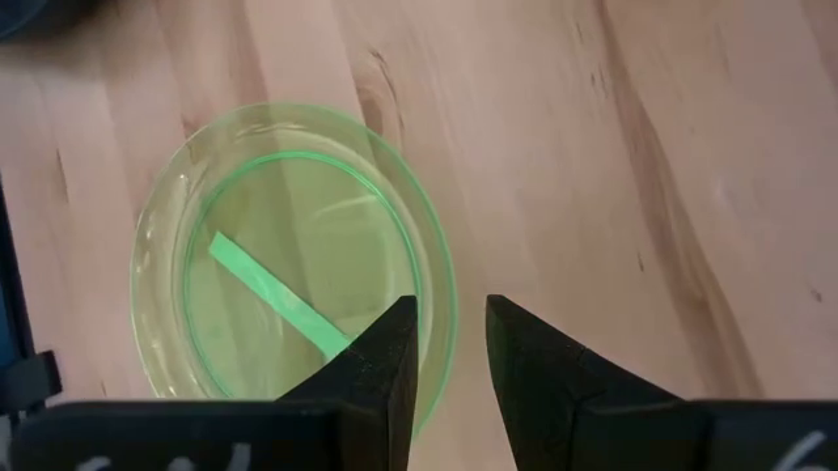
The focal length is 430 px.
Lining my fingers up with the lime green plate at [290, 249] takes a sideways move of 0.06 m left.
Seen from the camera, the lime green plate at [290, 249] lies at a depth of 0.18 m.
